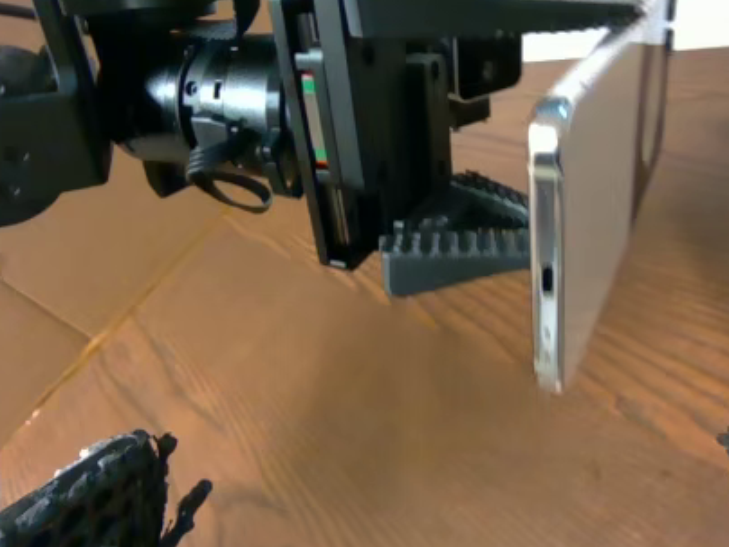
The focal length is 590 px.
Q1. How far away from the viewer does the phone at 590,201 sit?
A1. 12.4 cm

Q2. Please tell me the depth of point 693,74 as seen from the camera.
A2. 48.0 cm

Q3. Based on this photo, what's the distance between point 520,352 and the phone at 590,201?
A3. 30.1 cm

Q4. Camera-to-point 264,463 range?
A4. 50.8 cm

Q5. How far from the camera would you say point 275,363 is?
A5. 59.5 cm

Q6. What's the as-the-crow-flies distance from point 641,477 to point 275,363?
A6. 37.5 cm

